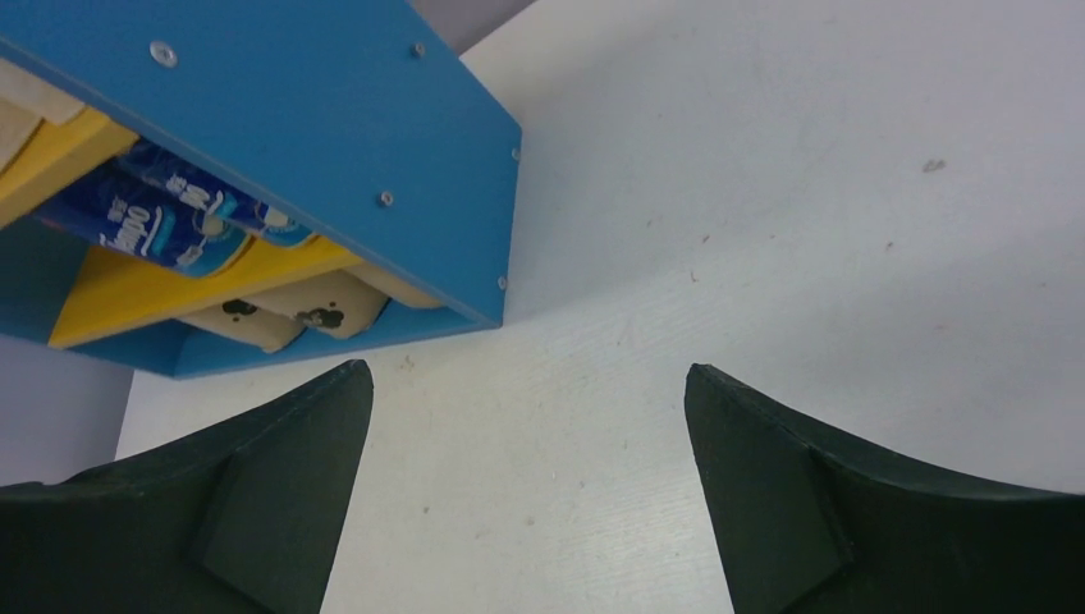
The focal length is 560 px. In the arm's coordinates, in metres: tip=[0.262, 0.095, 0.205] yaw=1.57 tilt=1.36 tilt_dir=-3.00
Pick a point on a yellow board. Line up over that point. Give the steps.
Yellow board: at (69, 147)
Spot straight below the gripper: (732, 473)
Error right in the image ≈ -0.225 m
Error up in the image ≈ 0.137 m
Image right, in the arm's axes = (cos(yaw), sin(yaw)) = (cos(1.57), sin(1.57)) = (0.001, 1.000)
Image up, in the arm's axes = (-sin(yaw), cos(yaw)) = (-1.000, 0.001)
Move = error right × image right + error up × image up = -0.225 × (0.001, 1.000) + 0.137 × (-1.000, 0.001) = (-0.137, -0.225) m
New position = tip + move = (0.262, 0.095) + (-0.137, -0.225) = (0.125, -0.130) m
Length of the move = √((-0.137)² + (-0.225)²) = 0.263 m
Lined up to begin with (within 0.02 m)? 0.263 ≥ 0.02, so no
